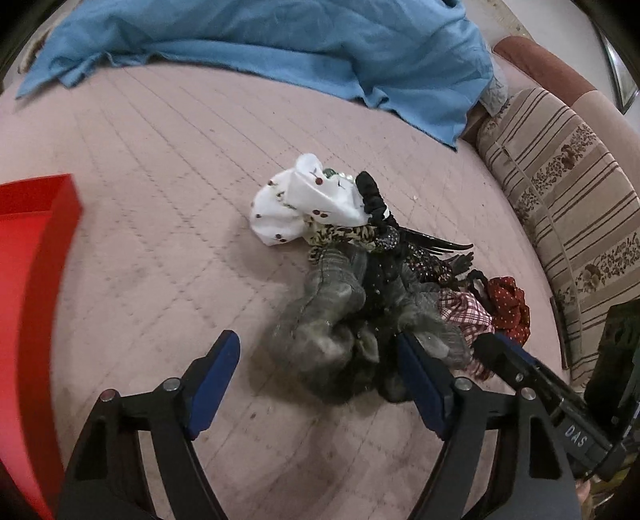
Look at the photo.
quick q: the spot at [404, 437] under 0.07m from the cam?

No.

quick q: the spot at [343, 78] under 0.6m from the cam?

Yes.

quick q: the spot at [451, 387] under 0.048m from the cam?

No.

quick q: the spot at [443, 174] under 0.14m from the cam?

No.

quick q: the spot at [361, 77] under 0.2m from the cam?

No.

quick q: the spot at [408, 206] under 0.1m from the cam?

No.

